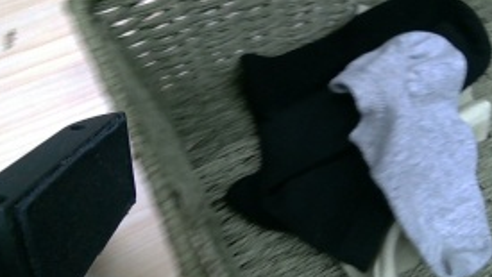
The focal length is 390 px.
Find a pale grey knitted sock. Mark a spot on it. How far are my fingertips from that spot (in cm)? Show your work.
Where the fingertips would meet: pixel (328, 134), depth ≈ 11.2 cm
Pale grey knitted sock: pixel (412, 138), depth ≈ 19.3 cm
Forward = object depth - fingertip depth = 19.3 - 11.2 = 8.1 cm
Right of the fingertips ≈ 4.9 cm
Down from the fingertips ≈ 0.4 cm
Total distance = √(forward² + right² + down²) = √(8.1² + 4.9² + 0.4²) = 9.5 cm
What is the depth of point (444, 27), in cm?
24.4
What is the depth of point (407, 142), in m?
0.19
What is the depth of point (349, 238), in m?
0.20
